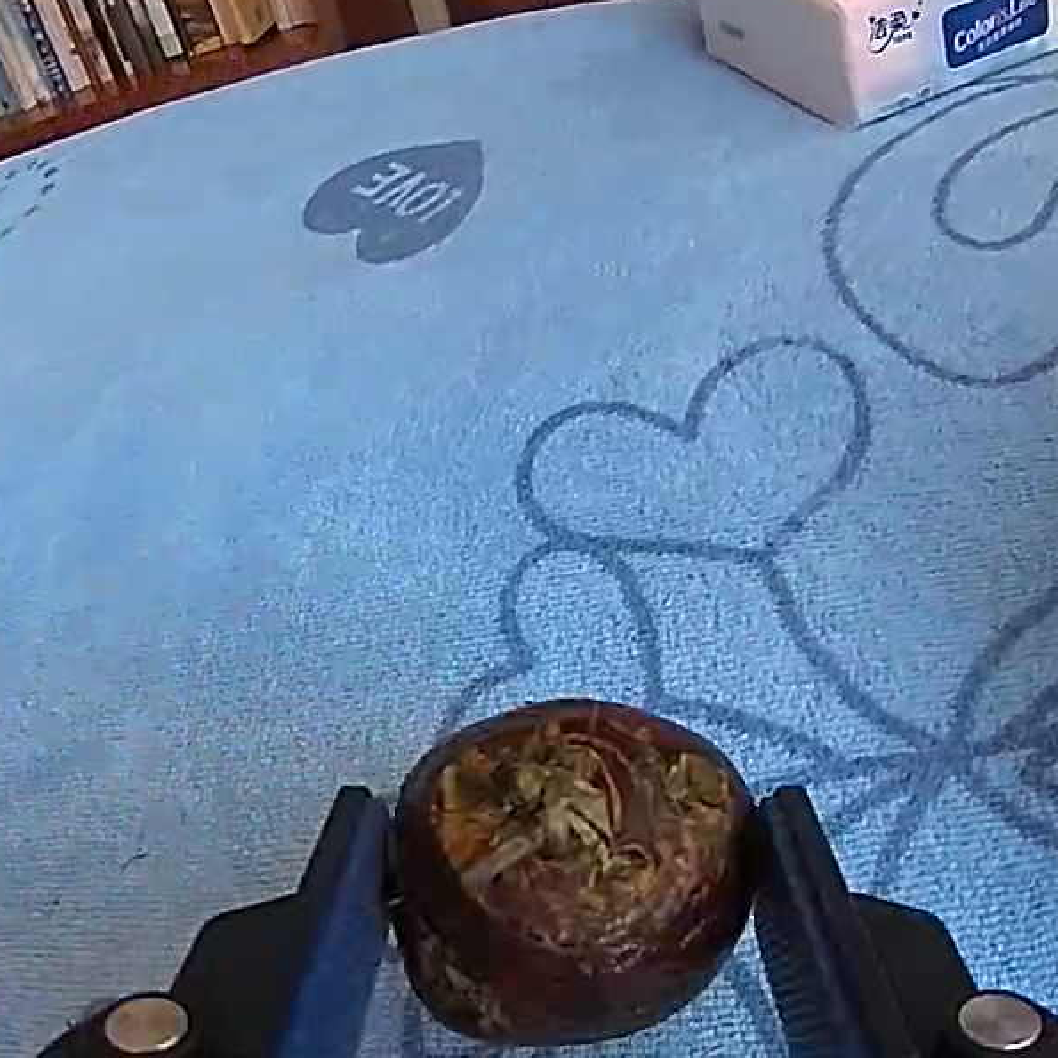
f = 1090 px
Operator: If the robot kept only the left half of the image, would the tissue box located at x=905, y=2 still be visible?
Robot: no
Operator: To tow the tissue box located at x=905, y=2 further from the centre of the photo, which side of it should the rope be tied to, right or left?
Robot: right
